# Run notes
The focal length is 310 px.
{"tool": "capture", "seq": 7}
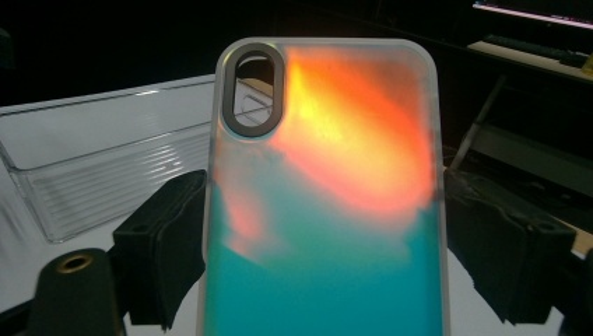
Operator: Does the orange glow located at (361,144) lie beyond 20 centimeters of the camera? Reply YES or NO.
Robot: NO.
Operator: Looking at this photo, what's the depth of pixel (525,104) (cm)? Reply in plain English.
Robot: It's roughly 144.6 centimeters from the lens.
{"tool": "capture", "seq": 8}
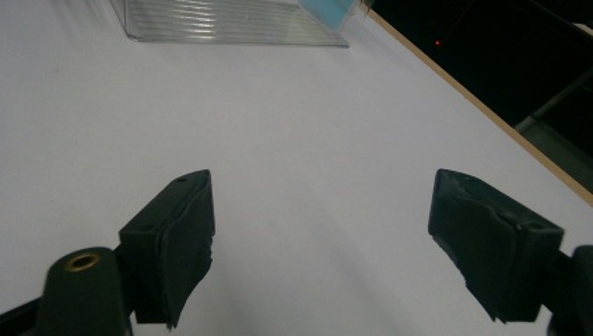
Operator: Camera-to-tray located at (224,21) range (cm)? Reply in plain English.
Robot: I'd estimate 30.1 centimeters.
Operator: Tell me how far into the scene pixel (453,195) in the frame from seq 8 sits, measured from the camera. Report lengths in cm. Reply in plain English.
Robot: 8.4 centimeters.
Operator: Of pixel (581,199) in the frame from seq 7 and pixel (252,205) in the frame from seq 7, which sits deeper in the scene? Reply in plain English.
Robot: Pixel (581,199) in the frame from seq 7, I'd say.
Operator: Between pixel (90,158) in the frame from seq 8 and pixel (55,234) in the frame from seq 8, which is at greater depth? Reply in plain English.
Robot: Pixel (90,158) in the frame from seq 8 is the more distant one.
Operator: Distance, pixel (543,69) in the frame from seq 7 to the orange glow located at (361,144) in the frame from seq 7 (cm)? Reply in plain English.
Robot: 112.3 centimeters or so.
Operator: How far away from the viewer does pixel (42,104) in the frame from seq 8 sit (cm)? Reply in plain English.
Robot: That's 16.9 centimeters.
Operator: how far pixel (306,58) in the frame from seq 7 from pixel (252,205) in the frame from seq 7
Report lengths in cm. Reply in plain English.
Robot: It's about 4.6 centimeters.
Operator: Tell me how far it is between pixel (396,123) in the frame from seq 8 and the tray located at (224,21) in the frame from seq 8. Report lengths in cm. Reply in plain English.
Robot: Estimated: 19.8 centimeters.
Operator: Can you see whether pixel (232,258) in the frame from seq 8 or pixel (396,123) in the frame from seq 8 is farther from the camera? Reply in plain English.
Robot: Pixel (396,123) in the frame from seq 8 is the farther one.
